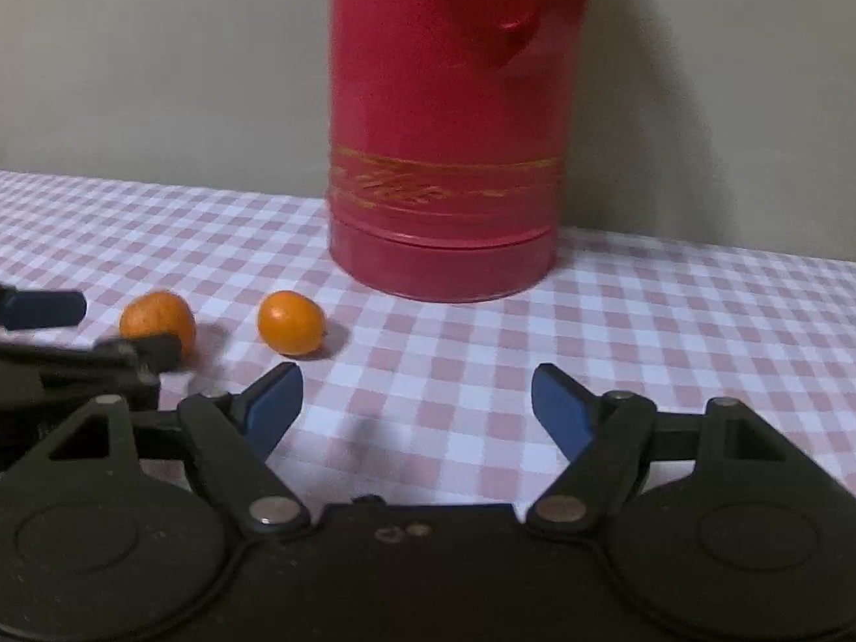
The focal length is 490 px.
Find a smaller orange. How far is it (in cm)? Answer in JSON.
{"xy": [290, 324], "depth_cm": 20.9}
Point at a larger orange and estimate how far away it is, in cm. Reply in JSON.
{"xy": [155, 320], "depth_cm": 18.8}
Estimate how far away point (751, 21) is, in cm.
28.5
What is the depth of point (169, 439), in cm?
8.0
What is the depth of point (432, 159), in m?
0.237
